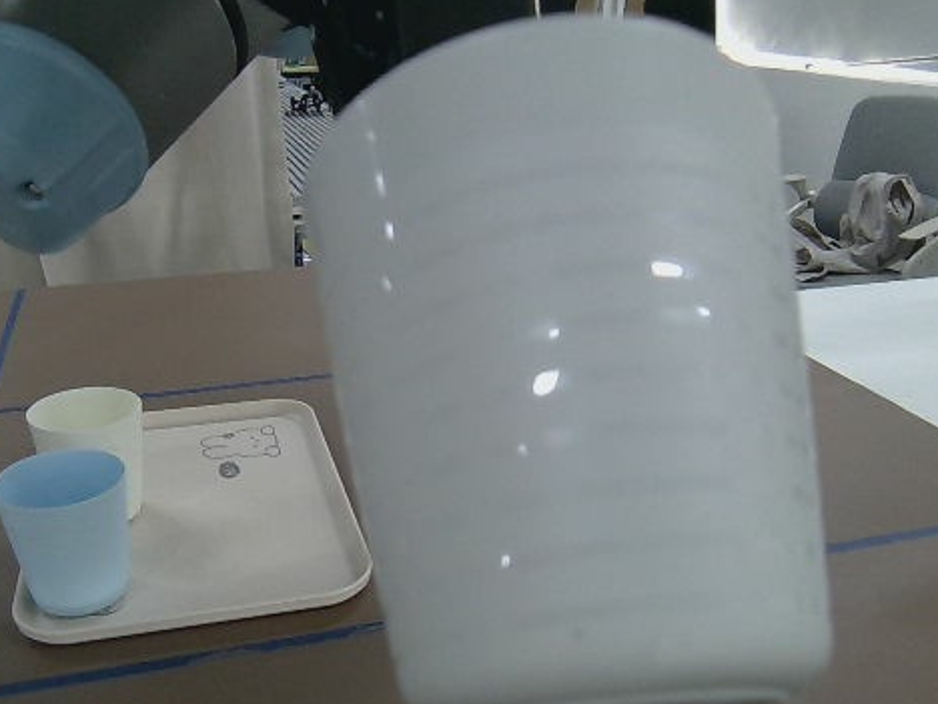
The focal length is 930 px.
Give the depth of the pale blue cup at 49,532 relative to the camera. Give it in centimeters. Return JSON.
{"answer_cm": 52.9}
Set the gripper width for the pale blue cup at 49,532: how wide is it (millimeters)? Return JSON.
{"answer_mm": 66}
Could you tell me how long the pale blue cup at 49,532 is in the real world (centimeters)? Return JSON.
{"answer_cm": 10.3}
